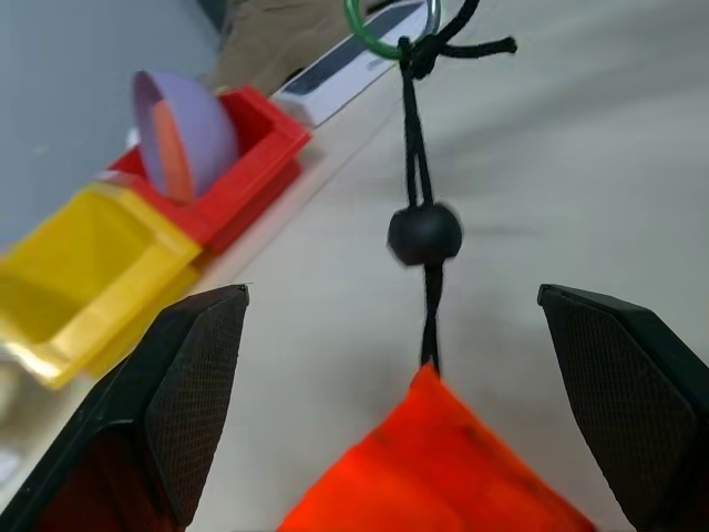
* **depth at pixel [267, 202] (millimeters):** 343
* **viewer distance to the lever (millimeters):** No lever visible.
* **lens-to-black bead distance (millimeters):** 107
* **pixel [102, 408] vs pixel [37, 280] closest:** pixel [102, 408]
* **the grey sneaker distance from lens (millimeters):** Not in frame.
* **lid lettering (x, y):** No lid lettering visible.
